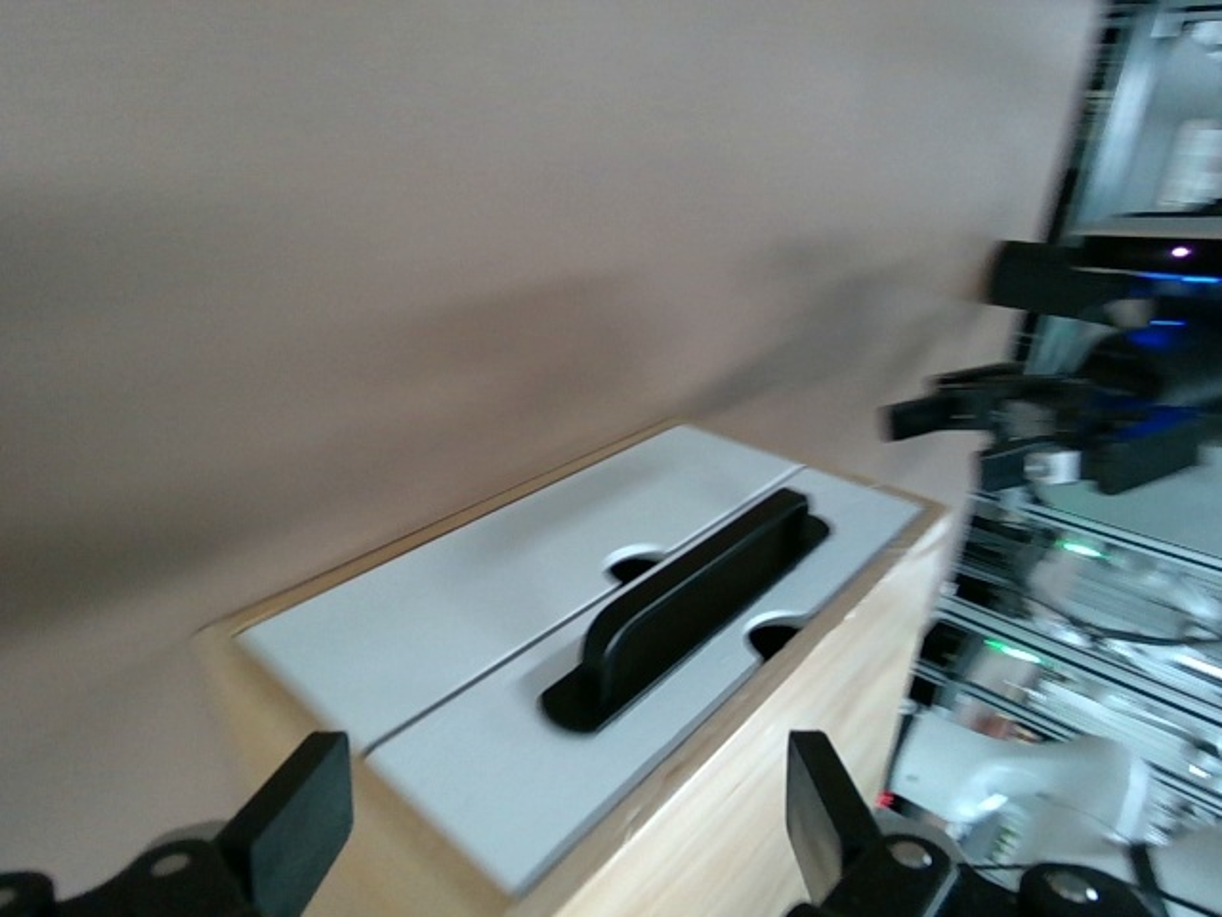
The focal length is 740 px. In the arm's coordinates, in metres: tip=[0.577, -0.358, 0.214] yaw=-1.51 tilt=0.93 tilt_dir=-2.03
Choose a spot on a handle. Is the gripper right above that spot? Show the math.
Handle: pixel (659, 621)
Spot straight below the gripper: (162, 455)
Error right in the image ≈ 0.106 m
Error up in the image ≈ -0.065 m
Image right, in the arm's axes = (cos(yaw), sin(yaw)) = (cos(-1.51), sin(-1.51)) = (0.061, -0.998)
Image up, in the arm's axes = (-sin(yaw), cos(yaw)) = (0.998, 0.061)
Move = error right × image right + error up × image up = 0.106 × (0.061, -0.998) + (-0.065) × (0.998, 0.061) = (-0.058, -0.110) m
New position = tip + move = (0.577, -0.358) + (-0.058, -0.110) = (0.519, -0.468) m
Length of the move = √((-0.058)² + (-0.110)²) = 0.124 m
Lined up (within 0.02 m)? 0.124 ≥ 0.02, so no
